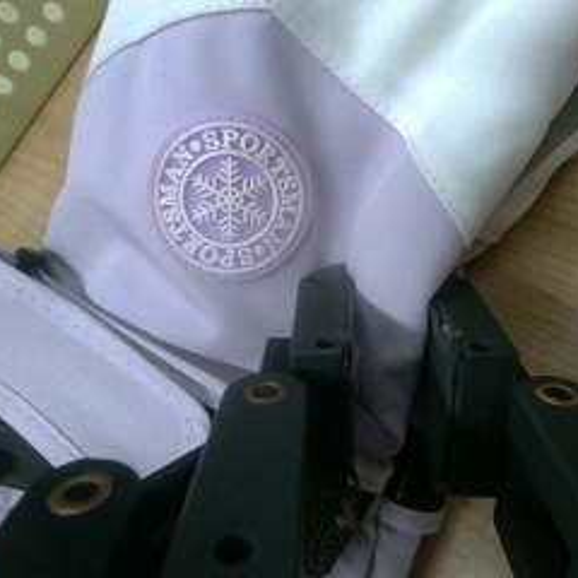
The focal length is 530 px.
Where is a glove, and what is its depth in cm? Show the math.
Pixel: (309, 136)
Edges: (100, 44), (443, 275)
Size in the image = √((443 − 100)² + (275 − 44)²) = 414 px
Real size ≈ 7.3 cm
Depth = focal length × real size ÷ size in the image = 530 × 7.3 ÷ 414 = 9.3 cm
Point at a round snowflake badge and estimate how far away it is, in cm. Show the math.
Pixel: (229, 179)
Edges: (215, 121), (246, 277)
Size in the image = √((246 − 215)² + (277 − 121)²) = 159 px
Real size ≈ 2.7 cm
Depth = focal length × real size ÷ size in the image = 530 × 2.7 ÷ 159 = 9.0 cm
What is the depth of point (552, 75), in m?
0.084
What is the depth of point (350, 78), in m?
0.088
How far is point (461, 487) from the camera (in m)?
0.081
